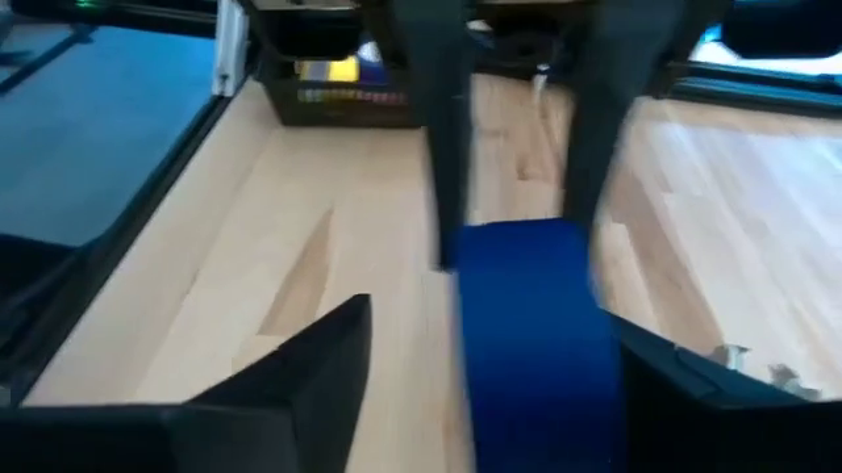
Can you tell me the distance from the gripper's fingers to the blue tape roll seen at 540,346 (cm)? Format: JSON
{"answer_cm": 3.9}

